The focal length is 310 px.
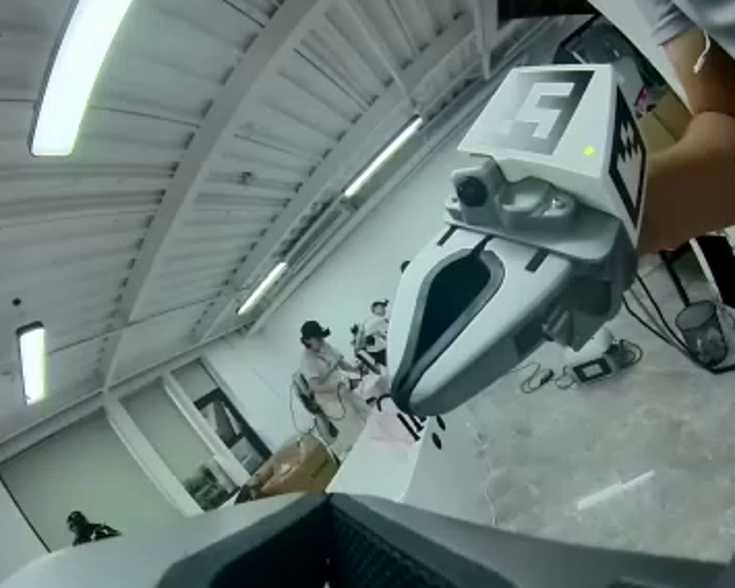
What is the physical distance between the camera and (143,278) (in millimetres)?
2156

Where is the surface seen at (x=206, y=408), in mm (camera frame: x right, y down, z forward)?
(-2352, 1641, 3953)

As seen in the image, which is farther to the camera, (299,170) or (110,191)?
(299,170)

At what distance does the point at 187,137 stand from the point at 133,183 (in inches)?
17.03

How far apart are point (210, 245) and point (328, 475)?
2.811 meters

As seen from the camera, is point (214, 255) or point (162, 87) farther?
point (214, 255)

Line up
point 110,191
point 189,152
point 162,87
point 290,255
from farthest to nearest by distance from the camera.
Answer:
point 290,255 → point 189,152 → point 110,191 → point 162,87

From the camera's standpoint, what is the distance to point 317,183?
325.6 centimetres

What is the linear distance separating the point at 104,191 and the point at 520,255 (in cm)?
212.8

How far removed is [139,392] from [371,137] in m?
4.209

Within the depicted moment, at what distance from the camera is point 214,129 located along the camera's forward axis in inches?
65.86

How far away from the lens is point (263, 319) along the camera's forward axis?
471.8 centimetres

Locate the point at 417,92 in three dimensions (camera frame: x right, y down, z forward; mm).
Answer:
(527, -2029, 2967)

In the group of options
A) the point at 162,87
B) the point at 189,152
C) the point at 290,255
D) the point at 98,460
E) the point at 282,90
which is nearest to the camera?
the point at 162,87

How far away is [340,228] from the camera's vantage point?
434.4cm

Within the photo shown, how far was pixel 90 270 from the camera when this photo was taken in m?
1.754

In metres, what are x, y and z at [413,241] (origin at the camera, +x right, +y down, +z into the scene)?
(0.623, -0.726, 4.331)

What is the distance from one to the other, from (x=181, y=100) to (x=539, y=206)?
77.20 inches

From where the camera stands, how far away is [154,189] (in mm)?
1764

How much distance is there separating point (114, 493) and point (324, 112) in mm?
4489

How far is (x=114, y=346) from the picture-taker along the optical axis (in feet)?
8.446

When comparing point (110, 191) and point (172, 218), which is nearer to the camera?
point (110, 191)

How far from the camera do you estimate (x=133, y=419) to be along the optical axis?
3.081 meters
